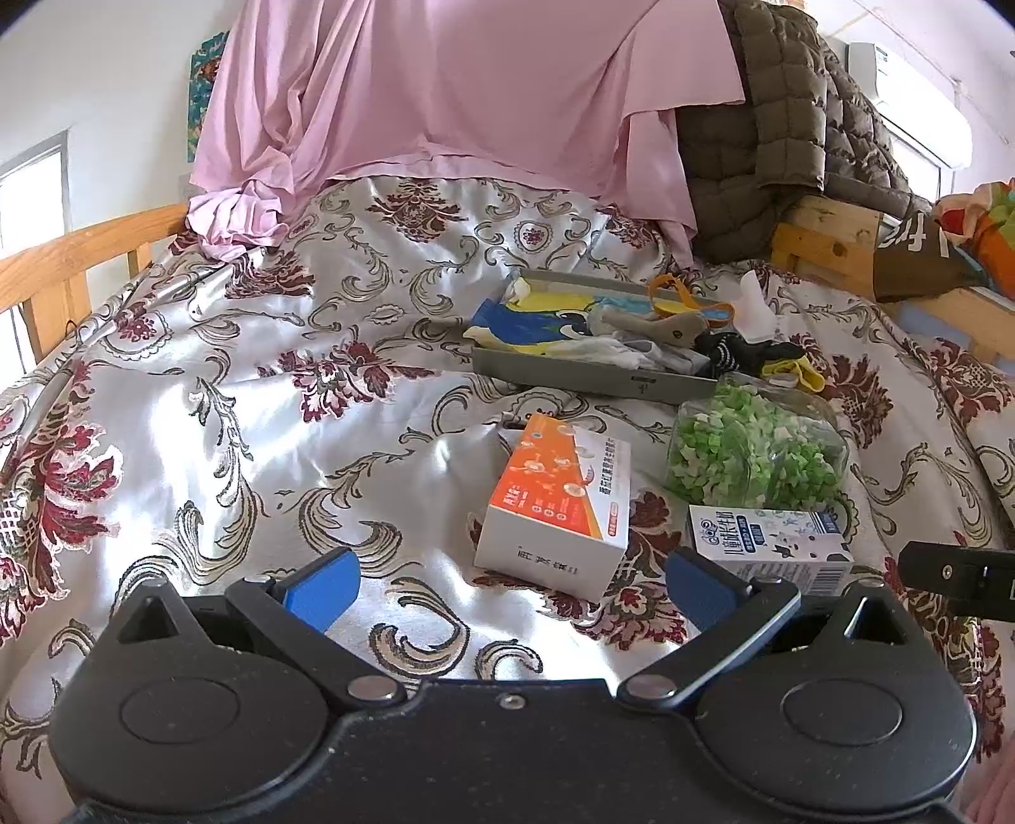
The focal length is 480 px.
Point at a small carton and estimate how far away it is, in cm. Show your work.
Pixel: (555, 527)
Endpoints: (497, 486), (627, 526)
Span in the image = √((627 - 497)² + (526 - 486)²) = 136 px
Real span ≈ 7.5 cm
Distance = focal length · real span / span in the image = 480 · 7.5 / 136 = 26.5 cm
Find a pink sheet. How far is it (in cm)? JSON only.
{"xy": [533, 92], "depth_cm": 91.2}
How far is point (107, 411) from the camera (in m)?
0.211
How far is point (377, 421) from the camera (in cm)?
37.0
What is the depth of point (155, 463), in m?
0.214
